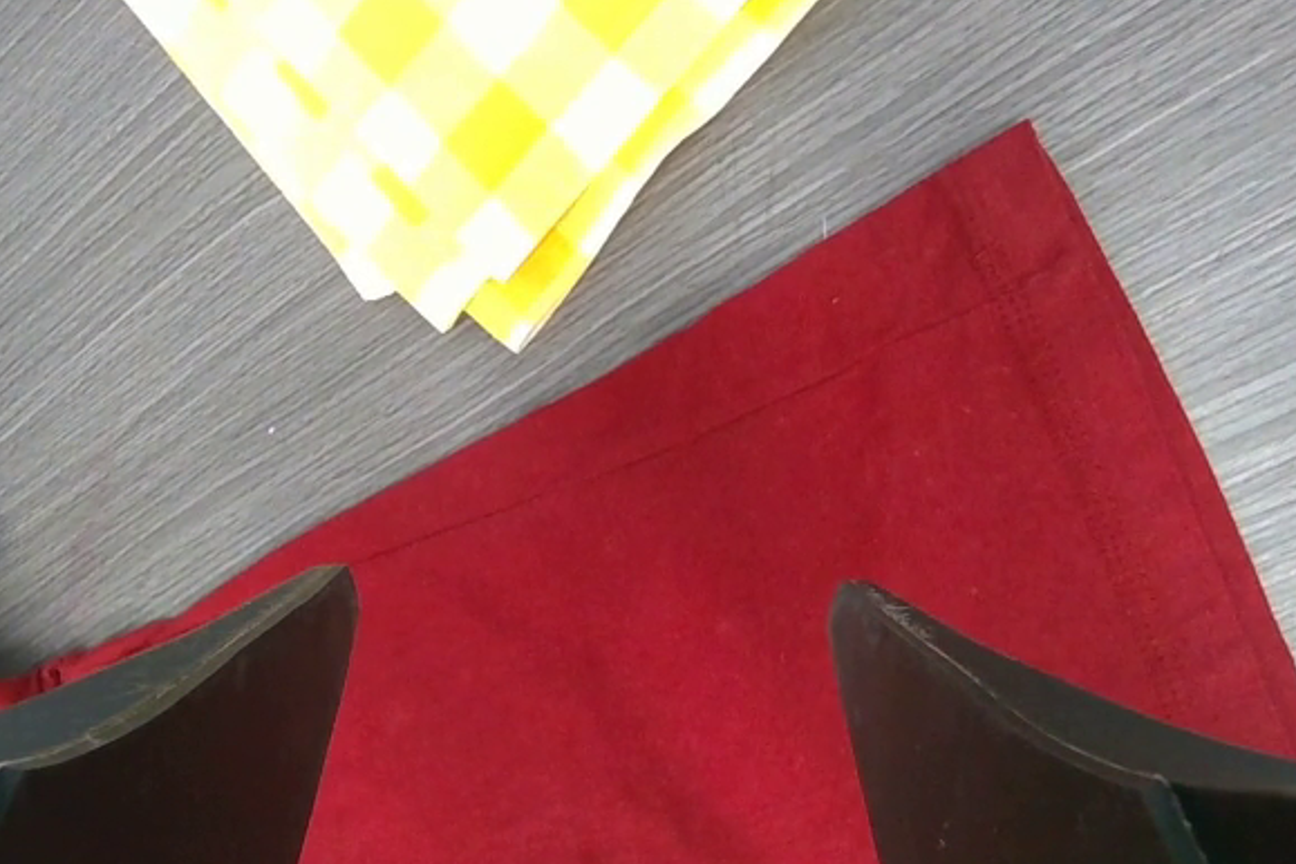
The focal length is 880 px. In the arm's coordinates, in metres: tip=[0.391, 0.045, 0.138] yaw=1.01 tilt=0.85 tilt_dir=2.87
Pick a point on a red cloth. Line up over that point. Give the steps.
Red cloth: pixel (592, 809)
Going straight down, the gripper lands at: (715, 527)
Gap right in the picture ≈ -0.039 m
Gap up in the picture ≈ -0.093 m
Picture right, in the arm's axes = (cos(yaw), sin(yaw)) = (cos(1.01), sin(1.01)) = (0.532, 0.847)
Picture up, in the arm's axes = (-sin(yaw), cos(yaw)) = (-0.847, 0.532)
Move = gap right × picture right + gap up × picture up = -0.039 × (0.532, 0.847) + (-0.093) × (-0.847, 0.532) = (0.058, -0.083) m
Goal = tip + move = (0.391, 0.045) + (0.058, -0.083) = (0.449, -0.038) m
Distance to move = √(0.058² + (-0.083)²) = 0.101 m
Lined up already (within 0.02 m)? 0.101 ≥ 0.02, so no
